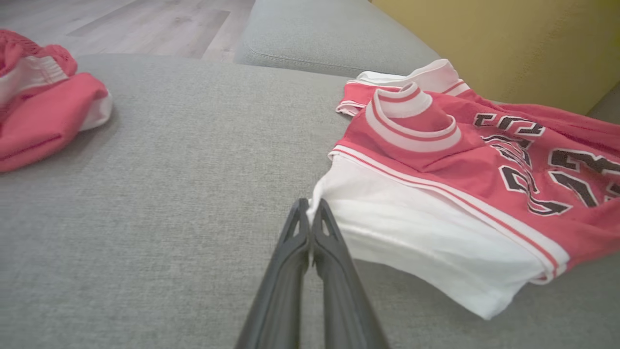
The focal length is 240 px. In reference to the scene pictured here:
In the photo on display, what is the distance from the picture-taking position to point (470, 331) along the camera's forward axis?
0.13 metres

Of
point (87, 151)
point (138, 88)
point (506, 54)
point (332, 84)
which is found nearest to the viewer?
point (87, 151)

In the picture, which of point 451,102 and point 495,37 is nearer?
point 451,102

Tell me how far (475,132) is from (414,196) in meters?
0.15

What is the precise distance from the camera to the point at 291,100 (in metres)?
0.26

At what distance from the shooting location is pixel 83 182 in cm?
15.0

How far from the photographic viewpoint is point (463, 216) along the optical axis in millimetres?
149

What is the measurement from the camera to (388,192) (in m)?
0.16

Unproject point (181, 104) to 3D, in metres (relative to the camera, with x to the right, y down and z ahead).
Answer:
(-0.124, -0.078, 0.225)

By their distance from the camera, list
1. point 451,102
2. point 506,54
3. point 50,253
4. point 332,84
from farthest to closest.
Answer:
point 506,54, point 332,84, point 451,102, point 50,253

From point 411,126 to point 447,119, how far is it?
2.9 cm

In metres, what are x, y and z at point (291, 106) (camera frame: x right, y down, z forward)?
(-0.020, -0.083, 0.250)

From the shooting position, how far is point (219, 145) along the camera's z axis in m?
0.19

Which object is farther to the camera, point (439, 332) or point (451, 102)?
point (451, 102)

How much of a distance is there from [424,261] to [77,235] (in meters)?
0.19

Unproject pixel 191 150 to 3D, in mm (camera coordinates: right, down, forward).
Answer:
(-92, -27, 182)

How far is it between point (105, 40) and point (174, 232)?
1.64m

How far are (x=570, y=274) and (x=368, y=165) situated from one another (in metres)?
0.17

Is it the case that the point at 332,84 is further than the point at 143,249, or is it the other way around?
the point at 332,84

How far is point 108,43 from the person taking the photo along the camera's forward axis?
116.0 cm

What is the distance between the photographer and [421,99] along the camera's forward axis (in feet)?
0.57

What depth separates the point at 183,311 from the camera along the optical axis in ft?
0.37

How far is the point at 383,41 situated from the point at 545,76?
1.214 feet
